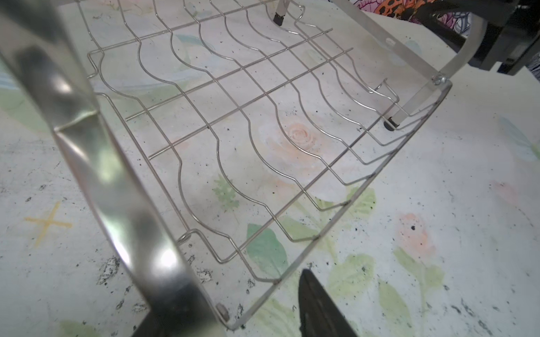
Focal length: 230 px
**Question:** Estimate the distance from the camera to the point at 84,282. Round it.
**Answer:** 16 cm

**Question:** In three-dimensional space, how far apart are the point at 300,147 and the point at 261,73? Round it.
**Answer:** 11 cm

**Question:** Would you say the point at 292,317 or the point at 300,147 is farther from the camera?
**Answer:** The point at 300,147

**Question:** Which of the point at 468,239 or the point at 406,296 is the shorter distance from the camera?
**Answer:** The point at 406,296

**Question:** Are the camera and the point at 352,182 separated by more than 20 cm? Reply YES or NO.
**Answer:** YES

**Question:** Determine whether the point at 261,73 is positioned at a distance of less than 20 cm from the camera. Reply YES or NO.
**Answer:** NO

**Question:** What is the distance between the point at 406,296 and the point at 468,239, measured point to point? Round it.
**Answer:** 11 cm

